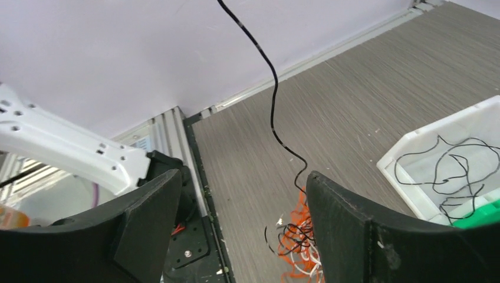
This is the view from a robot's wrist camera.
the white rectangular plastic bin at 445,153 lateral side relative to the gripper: right
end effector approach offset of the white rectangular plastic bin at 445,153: 6 in
